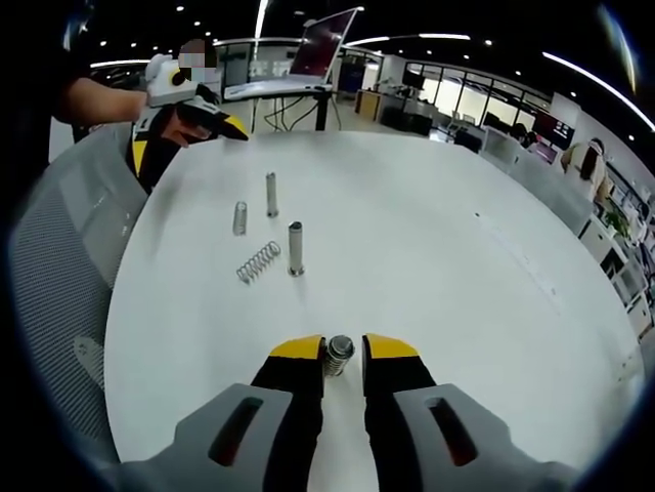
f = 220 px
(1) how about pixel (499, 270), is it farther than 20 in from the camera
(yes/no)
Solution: no
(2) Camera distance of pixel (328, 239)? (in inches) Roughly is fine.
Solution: 10 in
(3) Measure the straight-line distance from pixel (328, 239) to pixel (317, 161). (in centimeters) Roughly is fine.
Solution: 24 cm
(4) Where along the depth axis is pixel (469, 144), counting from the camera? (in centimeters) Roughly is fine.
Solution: 350 cm
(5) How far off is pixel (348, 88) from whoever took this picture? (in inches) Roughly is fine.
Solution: 193 in
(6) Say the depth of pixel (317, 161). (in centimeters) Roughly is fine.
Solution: 43 cm
